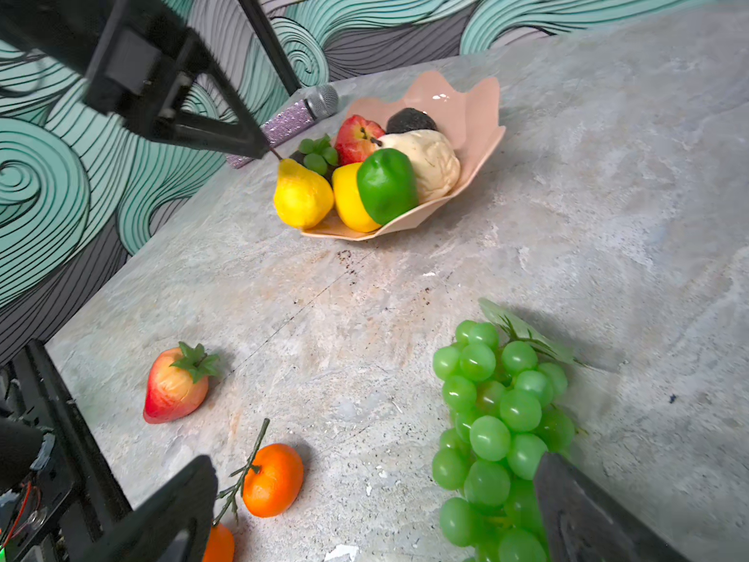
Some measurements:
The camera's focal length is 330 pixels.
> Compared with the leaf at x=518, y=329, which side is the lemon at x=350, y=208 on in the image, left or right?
left
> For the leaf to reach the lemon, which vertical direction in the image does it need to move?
up
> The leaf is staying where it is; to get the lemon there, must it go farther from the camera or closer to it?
closer
